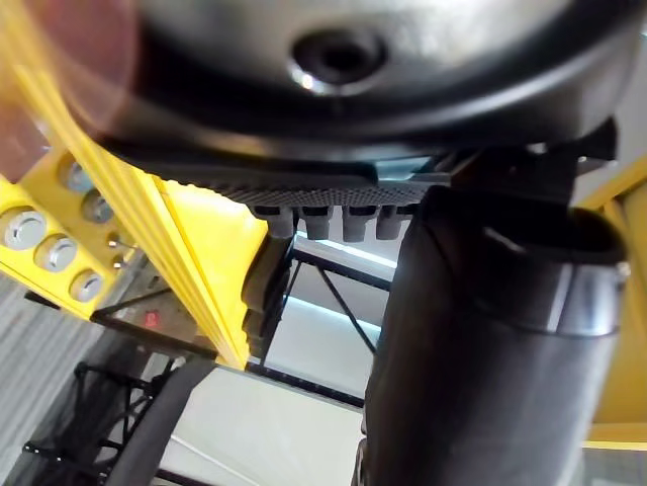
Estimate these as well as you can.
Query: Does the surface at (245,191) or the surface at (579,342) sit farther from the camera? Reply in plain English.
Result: Out of the surface at (245,191) and the surface at (579,342), the one further from the camera is the surface at (245,191).
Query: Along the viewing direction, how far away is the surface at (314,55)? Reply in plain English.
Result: From the lens, the surface at (314,55) is about 4.0 cm away.
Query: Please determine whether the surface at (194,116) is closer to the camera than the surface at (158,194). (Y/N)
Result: Y
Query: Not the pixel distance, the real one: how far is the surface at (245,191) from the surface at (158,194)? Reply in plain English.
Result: The segment joining the surface at (245,191) and the surface at (158,194) has a length of 15.2 cm.
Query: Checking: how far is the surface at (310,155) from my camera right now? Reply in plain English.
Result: In camera coordinates, the surface at (310,155) has a depth of 5.3 cm.
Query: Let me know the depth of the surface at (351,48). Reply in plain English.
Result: The depth of the surface at (351,48) is 4.0 cm.
